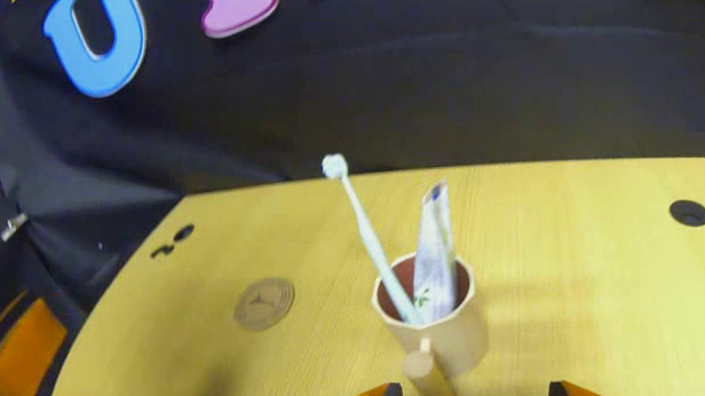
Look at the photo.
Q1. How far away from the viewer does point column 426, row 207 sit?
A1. I'd estimate 24.4 cm.

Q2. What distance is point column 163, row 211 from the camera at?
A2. Roughly 86.6 cm from the viewpoint.

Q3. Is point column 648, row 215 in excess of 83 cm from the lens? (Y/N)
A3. N

